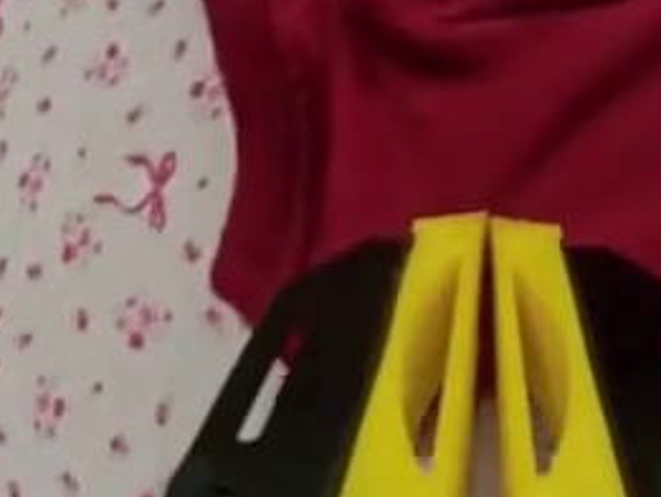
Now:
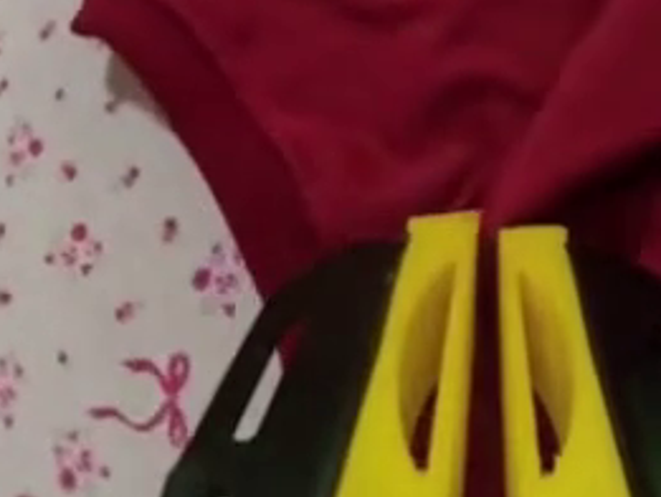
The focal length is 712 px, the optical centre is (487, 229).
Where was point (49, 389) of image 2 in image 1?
[68, 179]
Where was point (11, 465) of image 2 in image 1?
[29, 242]
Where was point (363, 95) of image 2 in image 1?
out of view
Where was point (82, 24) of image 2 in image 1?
out of view
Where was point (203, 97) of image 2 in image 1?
out of view
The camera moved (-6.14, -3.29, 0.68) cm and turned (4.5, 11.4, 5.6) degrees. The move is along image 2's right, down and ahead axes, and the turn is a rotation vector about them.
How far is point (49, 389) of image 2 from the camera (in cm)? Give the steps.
Match in image 1: (68, 179)
Lens distortion: too large to triangulate
Depth by eye ~ 19.2 cm
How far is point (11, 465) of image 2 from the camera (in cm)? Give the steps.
Match in image 1: (29, 242)
Lens distortion: too large to triangulate
Depth by eye ~ 18.5 cm
